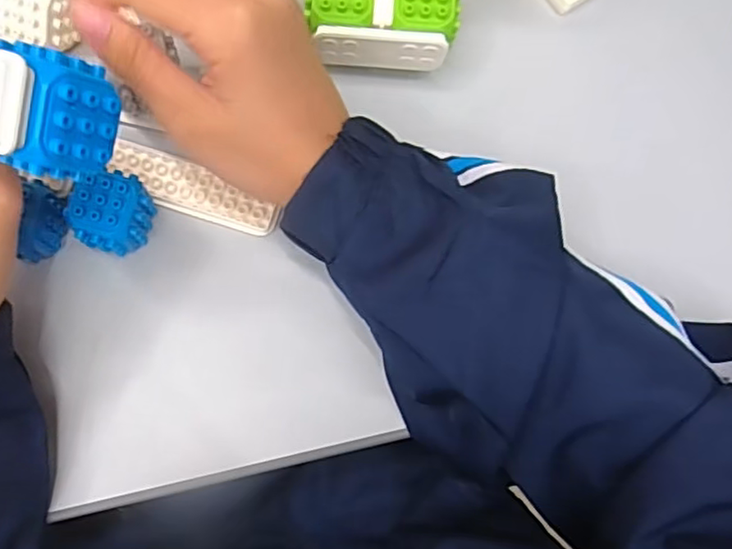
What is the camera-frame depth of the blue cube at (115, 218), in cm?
29.9
